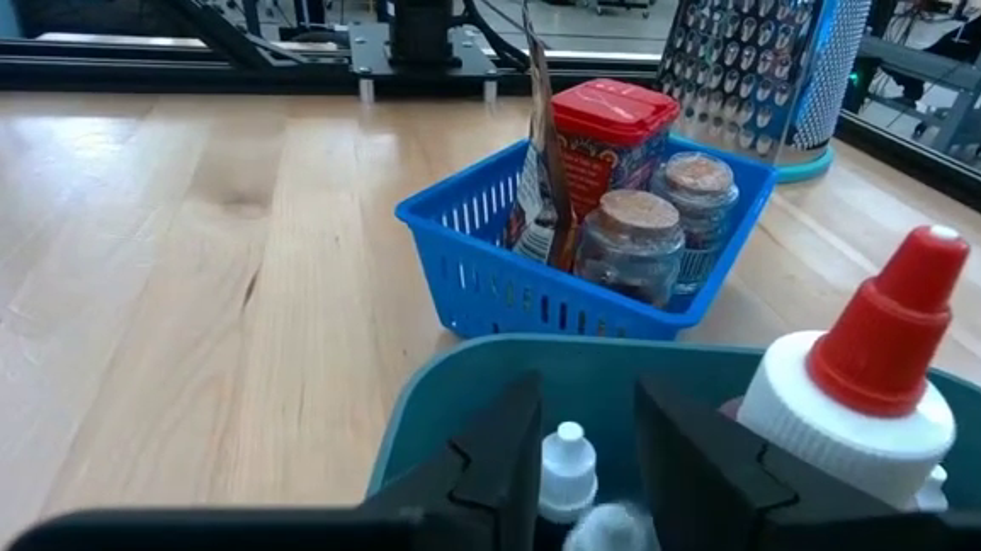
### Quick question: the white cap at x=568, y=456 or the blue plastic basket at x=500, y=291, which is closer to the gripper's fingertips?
The white cap.

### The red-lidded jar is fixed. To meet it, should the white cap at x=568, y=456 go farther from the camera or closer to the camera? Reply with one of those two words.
Farther.

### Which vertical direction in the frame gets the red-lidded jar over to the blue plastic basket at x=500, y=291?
Down.

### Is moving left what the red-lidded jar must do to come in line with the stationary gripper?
Yes.

